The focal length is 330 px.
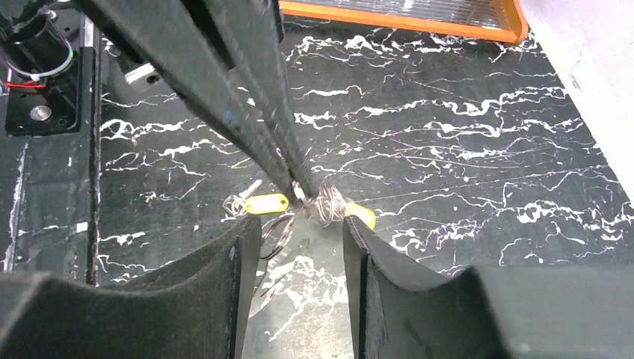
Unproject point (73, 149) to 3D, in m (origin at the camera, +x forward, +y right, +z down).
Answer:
(0.363, -0.276, -0.037)

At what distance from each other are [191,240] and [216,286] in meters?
0.29

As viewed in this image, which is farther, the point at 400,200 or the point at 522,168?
the point at 522,168

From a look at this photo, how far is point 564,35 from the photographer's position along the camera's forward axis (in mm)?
552

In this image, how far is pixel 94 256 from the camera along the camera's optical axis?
12.85 inches

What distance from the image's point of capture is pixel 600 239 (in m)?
0.44

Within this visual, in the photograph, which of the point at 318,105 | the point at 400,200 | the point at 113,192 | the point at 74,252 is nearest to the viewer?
the point at 74,252

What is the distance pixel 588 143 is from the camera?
50.3 centimetres

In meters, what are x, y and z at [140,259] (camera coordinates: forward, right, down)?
(0.330, -0.181, 0.078)

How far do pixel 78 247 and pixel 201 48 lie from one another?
0.33 m

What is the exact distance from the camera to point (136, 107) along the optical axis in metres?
0.39

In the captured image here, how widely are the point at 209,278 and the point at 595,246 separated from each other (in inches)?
21.24

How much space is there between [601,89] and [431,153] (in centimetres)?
32.1

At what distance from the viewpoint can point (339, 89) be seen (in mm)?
457

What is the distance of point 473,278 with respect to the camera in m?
0.03

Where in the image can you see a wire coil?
[327,206]

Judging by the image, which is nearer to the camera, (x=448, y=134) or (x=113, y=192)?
(x=113, y=192)

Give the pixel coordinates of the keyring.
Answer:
[268,204]

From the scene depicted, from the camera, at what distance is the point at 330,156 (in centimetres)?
41.4
